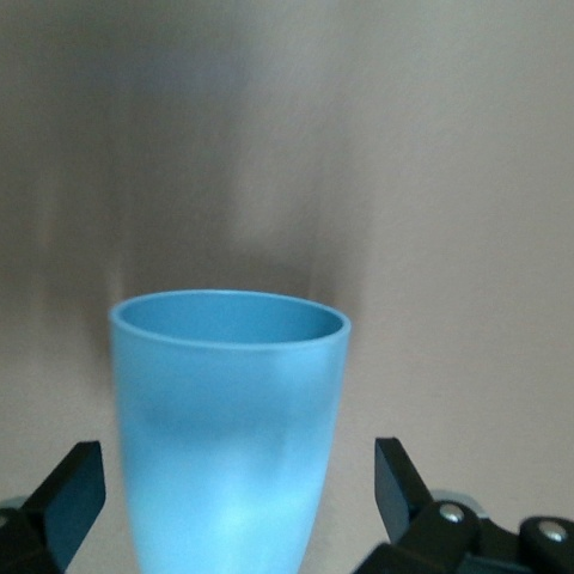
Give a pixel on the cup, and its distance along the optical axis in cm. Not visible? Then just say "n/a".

(226,419), 13.1 cm

